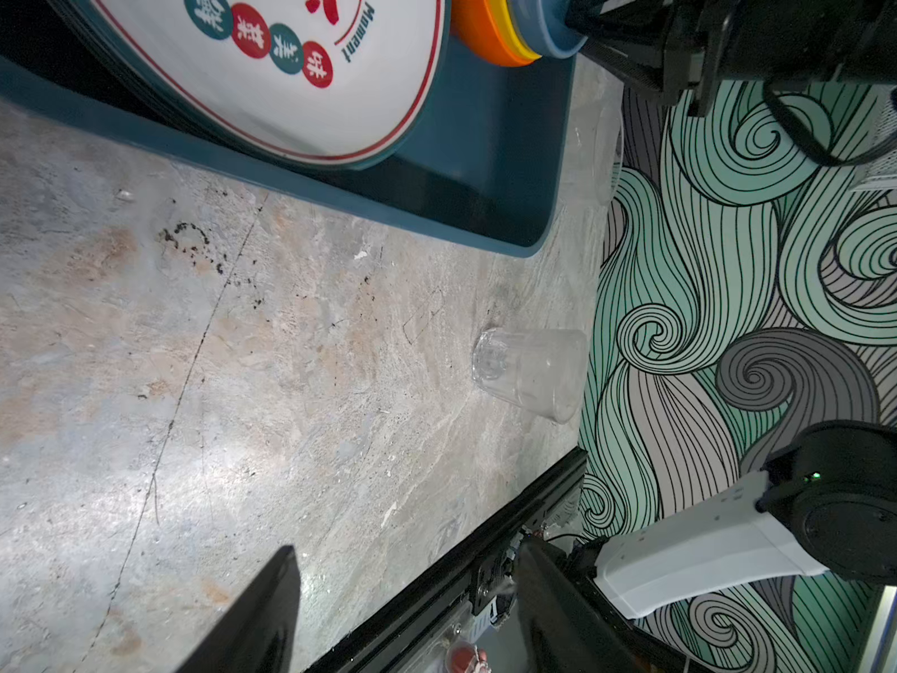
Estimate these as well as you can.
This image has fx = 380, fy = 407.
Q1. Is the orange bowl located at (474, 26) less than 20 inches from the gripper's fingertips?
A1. yes

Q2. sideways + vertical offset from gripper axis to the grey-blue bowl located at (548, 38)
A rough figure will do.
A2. 4 inches right and 6 inches up

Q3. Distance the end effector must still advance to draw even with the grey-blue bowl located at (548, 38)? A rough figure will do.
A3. 9 inches

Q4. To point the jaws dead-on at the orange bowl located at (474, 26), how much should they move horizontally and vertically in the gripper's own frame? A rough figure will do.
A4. 2 inches right and 6 inches up

